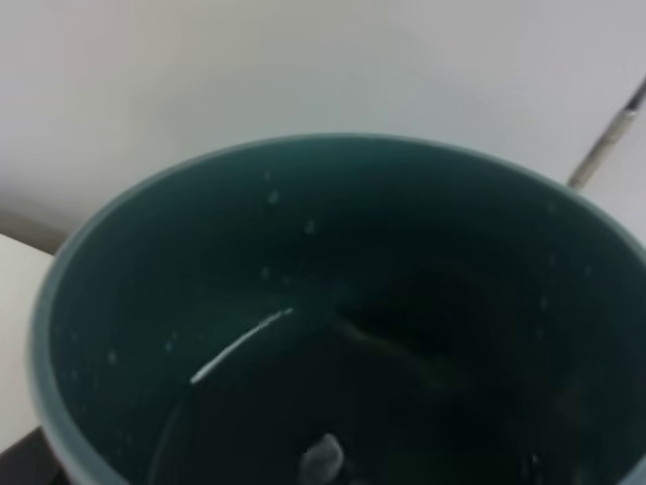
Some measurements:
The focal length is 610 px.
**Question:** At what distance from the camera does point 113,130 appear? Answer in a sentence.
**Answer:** From the viewpoint of this photo, point 113,130 is 34.3 centimetres away.

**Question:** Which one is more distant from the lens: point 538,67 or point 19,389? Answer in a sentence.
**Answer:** Of the pair point 538,67 and point 19,389, the one farther out is point 19,389.

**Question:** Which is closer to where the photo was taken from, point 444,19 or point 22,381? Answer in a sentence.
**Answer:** Of the two, point 444,19 and point 22,381, the one nearest the camera is point 444,19.

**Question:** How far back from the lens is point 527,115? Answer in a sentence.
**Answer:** The depth of point 527,115 is 28.8 centimetres.

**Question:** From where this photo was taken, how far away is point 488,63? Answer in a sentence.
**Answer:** The picture puts point 488,63 at a depth of 27.3 centimetres.

